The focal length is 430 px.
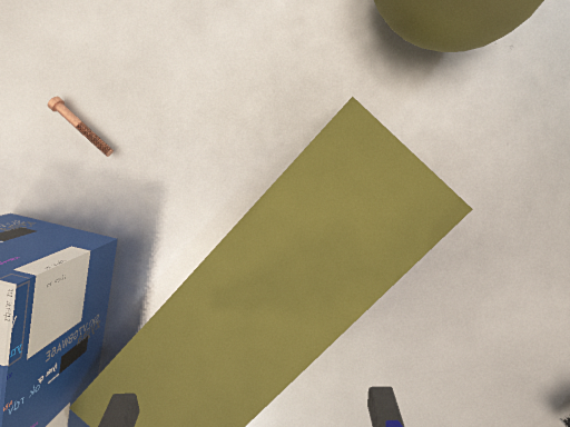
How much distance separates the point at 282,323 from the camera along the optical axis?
0.154 metres

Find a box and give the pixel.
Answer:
(50, 318)

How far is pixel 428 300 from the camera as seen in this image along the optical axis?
17.7cm

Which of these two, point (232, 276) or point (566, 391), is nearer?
point (232, 276)

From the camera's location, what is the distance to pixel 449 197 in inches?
5.55

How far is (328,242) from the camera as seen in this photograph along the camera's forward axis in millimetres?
148

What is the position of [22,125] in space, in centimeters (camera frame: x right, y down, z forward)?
(-11.2, -3.8, 18.3)

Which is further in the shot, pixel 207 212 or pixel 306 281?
pixel 207 212

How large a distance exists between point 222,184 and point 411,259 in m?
0.082

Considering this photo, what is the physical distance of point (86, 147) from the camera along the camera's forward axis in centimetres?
18.1

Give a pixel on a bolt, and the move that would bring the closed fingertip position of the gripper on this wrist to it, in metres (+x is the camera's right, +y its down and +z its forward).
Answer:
(78, 125), offset (-0.076, -0.088, 0.056)

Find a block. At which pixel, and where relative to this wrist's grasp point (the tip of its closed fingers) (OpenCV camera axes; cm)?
(283,280), offset (0.8, -2.8, 3.2)

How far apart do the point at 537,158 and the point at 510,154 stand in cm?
1.0

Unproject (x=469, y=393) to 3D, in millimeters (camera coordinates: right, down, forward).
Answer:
(79, 77, 182)

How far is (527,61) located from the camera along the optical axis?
0.159 metres

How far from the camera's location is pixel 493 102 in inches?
6.38

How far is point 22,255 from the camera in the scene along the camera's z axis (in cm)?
14.7

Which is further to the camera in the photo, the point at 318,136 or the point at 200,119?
the point at 200,119

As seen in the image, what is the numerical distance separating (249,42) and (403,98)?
64mm

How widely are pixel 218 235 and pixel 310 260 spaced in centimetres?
5.0
